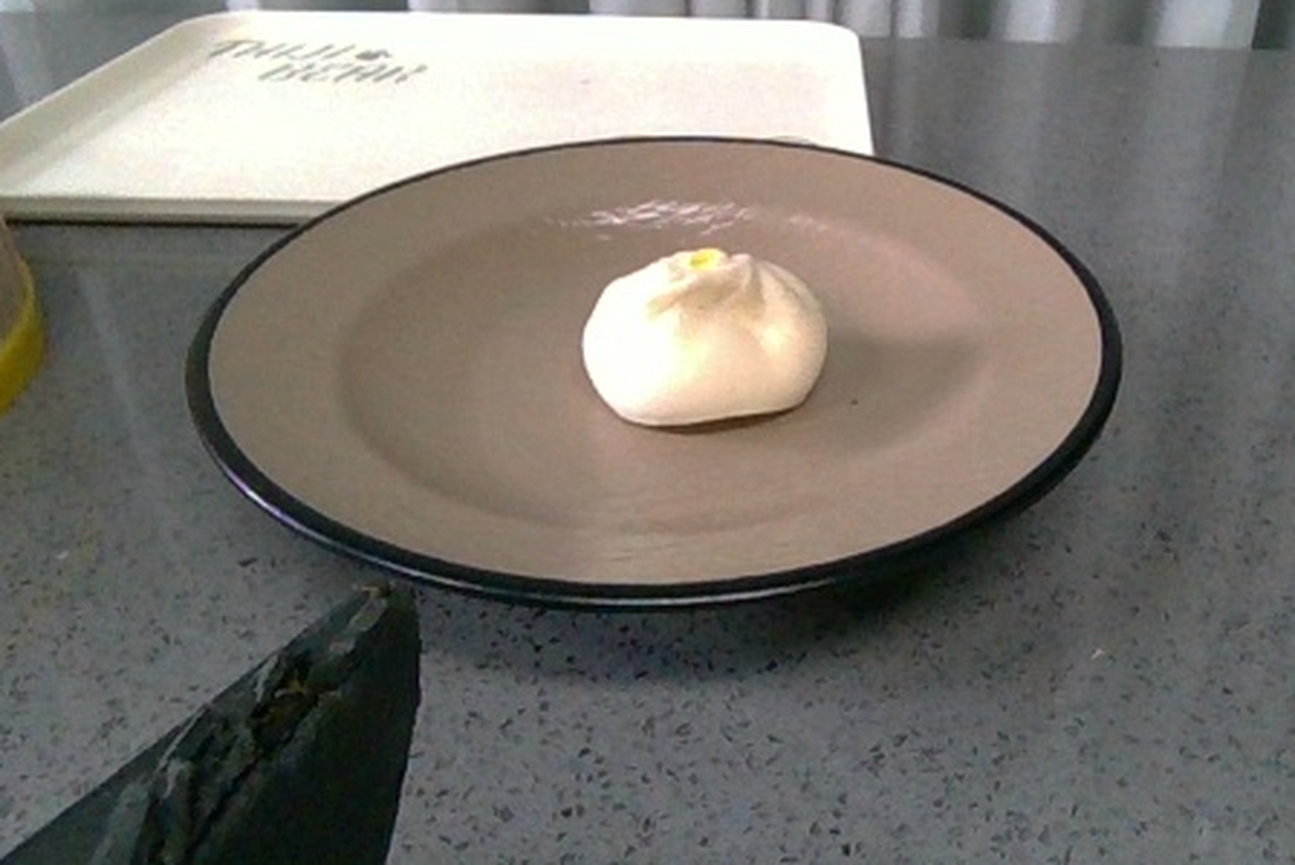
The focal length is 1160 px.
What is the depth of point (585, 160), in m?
0.378
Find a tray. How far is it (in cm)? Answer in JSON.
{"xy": [241, 114], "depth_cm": 55.6}
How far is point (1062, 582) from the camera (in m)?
0.272
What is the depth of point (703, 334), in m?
0.270
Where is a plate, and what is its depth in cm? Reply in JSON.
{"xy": [391, 389], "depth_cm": 29.0}
